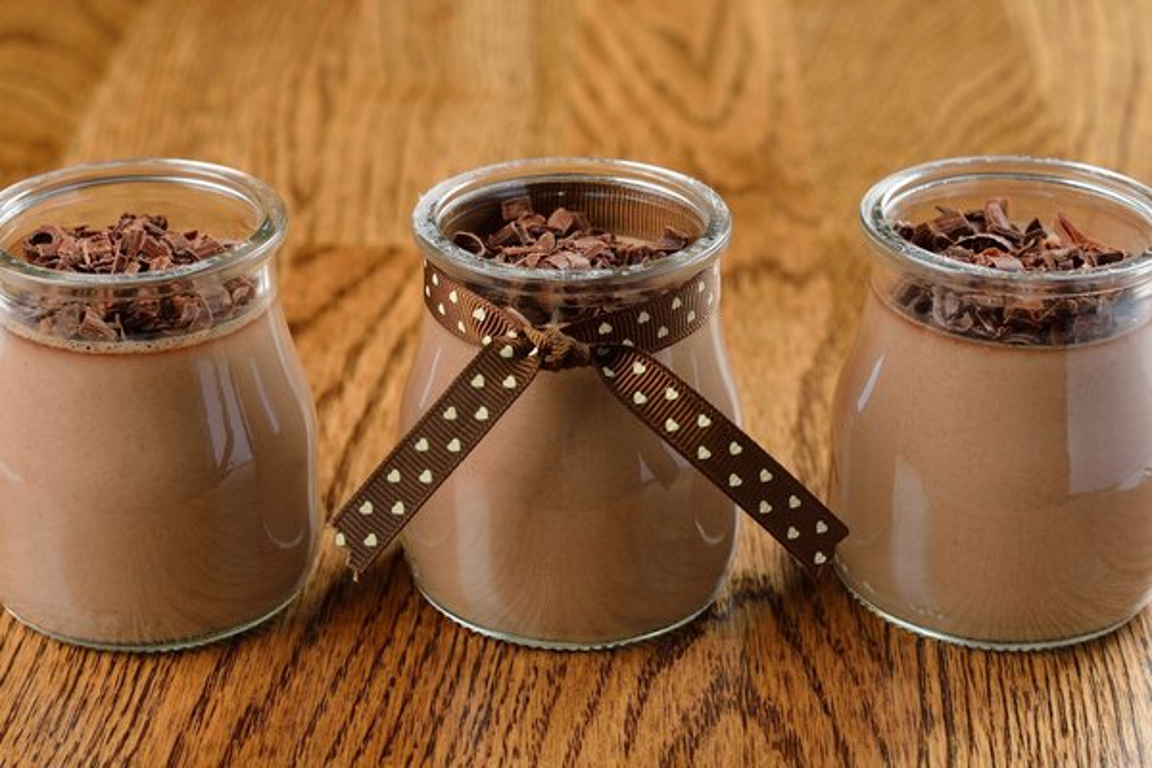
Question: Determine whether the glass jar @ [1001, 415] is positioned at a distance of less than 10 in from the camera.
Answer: no

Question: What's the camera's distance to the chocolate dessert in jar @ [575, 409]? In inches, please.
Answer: approximately 20.9 in

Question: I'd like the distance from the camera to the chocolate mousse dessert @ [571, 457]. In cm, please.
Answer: approximately 53.3 cm

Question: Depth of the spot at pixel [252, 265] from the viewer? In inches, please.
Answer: approximately 21.1 in

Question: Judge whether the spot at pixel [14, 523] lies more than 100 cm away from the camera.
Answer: no

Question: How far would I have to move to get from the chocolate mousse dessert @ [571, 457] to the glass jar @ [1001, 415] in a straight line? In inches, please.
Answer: approximately 3.4 in

